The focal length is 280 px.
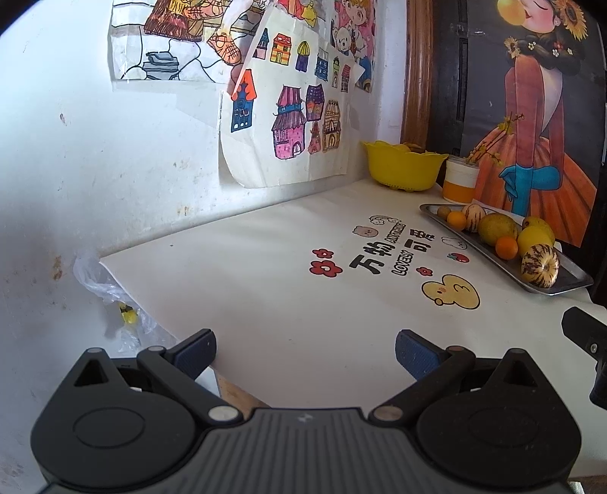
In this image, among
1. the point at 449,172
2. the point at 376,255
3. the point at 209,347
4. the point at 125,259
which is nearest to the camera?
the point at 209,347

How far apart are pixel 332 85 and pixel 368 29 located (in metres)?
0.256

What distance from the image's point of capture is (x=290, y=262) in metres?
0.259

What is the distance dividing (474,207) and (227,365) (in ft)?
1.362

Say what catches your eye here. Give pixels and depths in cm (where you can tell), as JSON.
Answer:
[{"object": "plastic bag", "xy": [113, 300], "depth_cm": 16.3}, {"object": "white table", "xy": [266, 285], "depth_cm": 21.8}, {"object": "metal tray", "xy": [569, 283]}, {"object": "yellow bowl", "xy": [404, 165], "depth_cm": 54.2}, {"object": "striped melon", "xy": [538, 265], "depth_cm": 22.7}, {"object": "greenish fruit", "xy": [497, 228], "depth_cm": 32.3}]

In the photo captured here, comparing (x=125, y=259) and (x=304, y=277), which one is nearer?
(x=125, y=259)

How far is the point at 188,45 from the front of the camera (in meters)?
0.192

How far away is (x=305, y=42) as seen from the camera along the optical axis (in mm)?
321

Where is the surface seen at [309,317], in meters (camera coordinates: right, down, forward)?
(0.003, 0.037, 0.194)

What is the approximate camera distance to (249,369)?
14.7 centimetres

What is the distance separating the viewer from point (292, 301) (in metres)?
0.208

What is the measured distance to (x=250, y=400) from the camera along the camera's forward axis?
13.0cm

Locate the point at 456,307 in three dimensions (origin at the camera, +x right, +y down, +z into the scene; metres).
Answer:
(0.129, 0.036, 0.215)

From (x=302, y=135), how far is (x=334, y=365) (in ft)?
1.140

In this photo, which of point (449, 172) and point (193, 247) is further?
point (449, 172)

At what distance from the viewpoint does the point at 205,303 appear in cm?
17.9

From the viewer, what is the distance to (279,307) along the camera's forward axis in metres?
0.198

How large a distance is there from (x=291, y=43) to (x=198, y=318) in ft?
1.202
